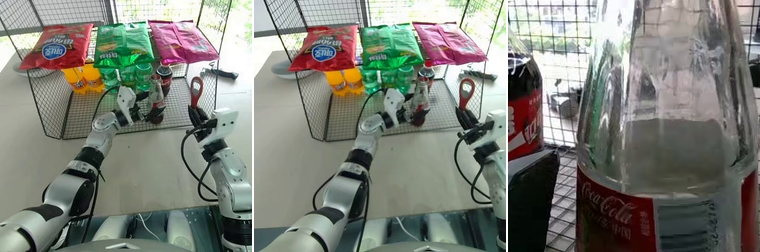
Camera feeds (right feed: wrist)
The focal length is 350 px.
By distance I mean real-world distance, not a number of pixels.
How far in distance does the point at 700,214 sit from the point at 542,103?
5.52 inches

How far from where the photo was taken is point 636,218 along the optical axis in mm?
80

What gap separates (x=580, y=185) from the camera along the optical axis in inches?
3.66

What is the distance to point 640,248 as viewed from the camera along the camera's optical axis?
8.2 centimetres

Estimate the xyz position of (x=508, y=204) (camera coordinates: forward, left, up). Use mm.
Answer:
(68, 24, -15)

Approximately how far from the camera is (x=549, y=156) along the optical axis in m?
0.098

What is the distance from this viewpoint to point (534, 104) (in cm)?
18.6

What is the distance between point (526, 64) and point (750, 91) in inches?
5.02

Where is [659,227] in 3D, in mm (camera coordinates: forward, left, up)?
(78, -6, -23)

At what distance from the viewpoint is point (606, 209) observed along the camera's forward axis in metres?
0.085

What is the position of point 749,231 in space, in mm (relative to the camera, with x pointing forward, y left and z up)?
(91, -31, -28)

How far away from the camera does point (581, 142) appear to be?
0.093 m

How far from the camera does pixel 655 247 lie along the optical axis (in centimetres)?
8.0

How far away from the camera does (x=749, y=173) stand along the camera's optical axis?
0.290 feet
